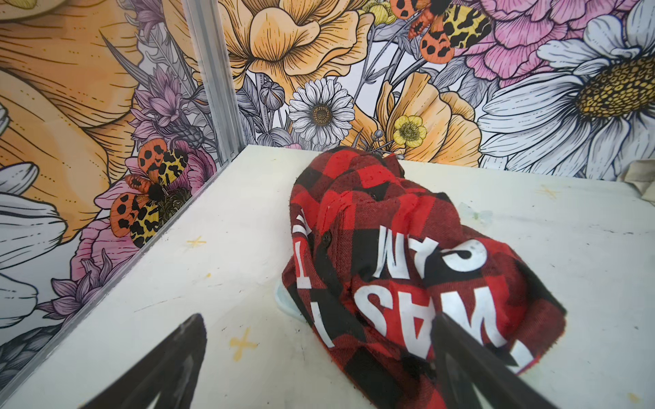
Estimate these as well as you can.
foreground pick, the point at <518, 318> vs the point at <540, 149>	The point at <518, 318>
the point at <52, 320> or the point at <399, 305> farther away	The point at <52, 320>
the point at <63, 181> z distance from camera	23.5 centimetres
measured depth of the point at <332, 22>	36.8 centimetres
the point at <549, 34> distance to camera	32.1 centimetres
